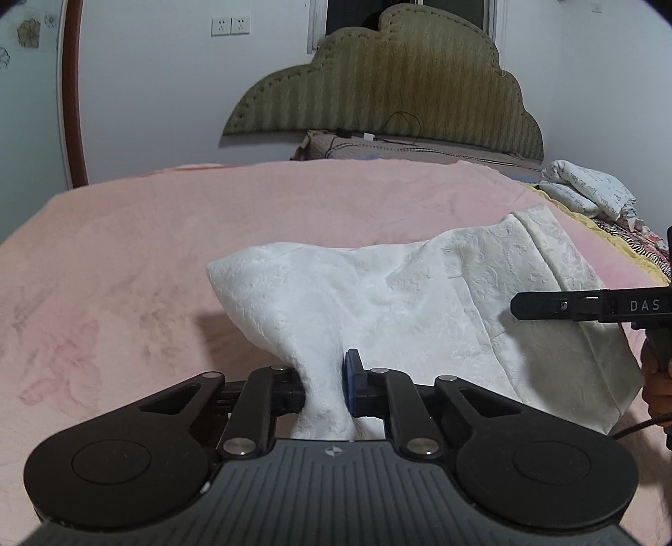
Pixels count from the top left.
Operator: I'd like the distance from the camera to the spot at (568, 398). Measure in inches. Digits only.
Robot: 6.6
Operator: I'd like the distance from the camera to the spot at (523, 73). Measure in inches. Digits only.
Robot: 53.7
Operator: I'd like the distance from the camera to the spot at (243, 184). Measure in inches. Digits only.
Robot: 20.2
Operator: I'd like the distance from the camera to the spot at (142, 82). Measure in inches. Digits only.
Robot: 36.9
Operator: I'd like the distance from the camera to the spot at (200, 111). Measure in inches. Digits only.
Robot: 43.9
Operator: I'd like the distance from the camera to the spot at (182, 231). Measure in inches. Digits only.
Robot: 14.3
